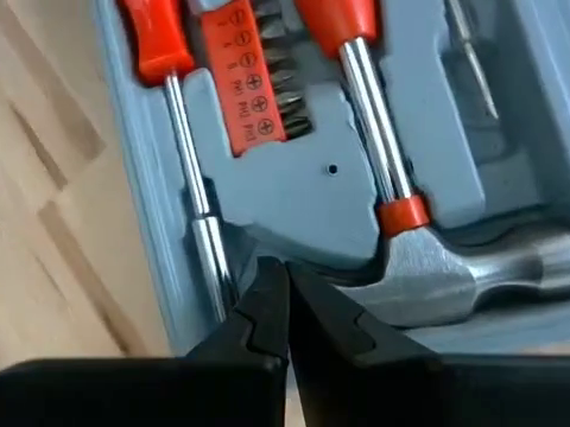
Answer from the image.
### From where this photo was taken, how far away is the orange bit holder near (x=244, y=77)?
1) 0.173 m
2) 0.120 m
2) 0.120 m

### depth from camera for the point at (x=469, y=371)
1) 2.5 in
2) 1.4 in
2) 1.4 in

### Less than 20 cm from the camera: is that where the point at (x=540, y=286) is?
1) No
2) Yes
2) Yes

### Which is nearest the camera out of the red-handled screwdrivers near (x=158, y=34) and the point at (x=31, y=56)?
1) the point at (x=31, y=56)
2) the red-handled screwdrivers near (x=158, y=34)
2) the red-handled screwdrivers near (x=158, y=34)

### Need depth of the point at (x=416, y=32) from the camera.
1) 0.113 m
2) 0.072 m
1) 0.113 m

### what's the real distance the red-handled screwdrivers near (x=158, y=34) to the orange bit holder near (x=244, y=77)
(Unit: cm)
3.1 cm

